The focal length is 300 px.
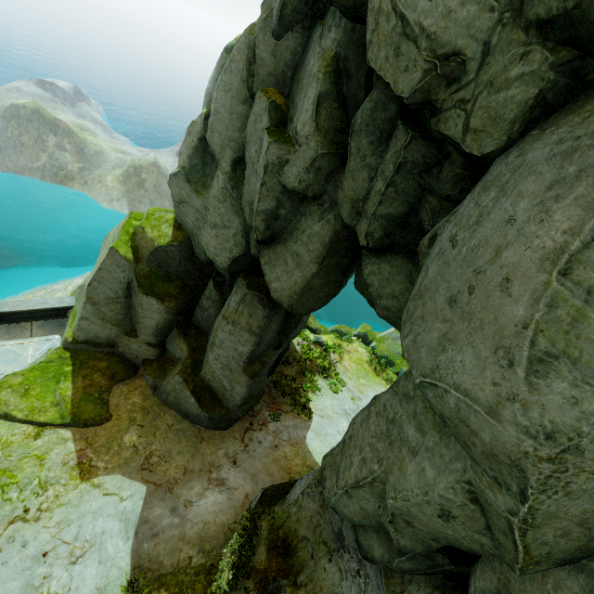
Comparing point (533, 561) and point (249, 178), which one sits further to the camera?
point (249, 178)

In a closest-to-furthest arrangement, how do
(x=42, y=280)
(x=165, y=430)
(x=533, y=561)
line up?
(x=533, y=561)
(x=165, y=430)
(x=42, y=280)

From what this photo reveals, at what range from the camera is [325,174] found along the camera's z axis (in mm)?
6441

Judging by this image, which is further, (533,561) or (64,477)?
(64,477)

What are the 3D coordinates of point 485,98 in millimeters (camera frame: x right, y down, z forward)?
(2023, -2123, 3182)

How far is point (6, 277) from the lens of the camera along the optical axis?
1109 inches

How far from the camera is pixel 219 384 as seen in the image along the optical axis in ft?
41.0

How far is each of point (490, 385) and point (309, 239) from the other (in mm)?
5699

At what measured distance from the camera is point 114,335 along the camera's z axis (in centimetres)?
1345

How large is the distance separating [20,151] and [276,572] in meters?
51.4

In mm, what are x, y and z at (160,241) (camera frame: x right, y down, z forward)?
(-5510, -2223, 11953)

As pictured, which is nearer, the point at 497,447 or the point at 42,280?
the point at 497,447

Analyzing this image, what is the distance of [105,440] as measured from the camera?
37.1 ft

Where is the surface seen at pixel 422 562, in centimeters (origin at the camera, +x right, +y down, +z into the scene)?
(190, 401, 448)

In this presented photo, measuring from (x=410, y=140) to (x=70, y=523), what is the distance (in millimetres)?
13903

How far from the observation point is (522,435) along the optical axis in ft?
6.99

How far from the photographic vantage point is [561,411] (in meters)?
2.01

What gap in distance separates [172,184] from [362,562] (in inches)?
476

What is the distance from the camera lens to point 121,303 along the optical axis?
12.7 metres

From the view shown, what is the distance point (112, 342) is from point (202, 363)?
462cm

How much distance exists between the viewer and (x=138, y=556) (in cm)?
941

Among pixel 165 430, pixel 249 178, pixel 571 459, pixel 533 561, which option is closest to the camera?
pixel 571 459

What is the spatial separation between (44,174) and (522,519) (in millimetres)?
52281
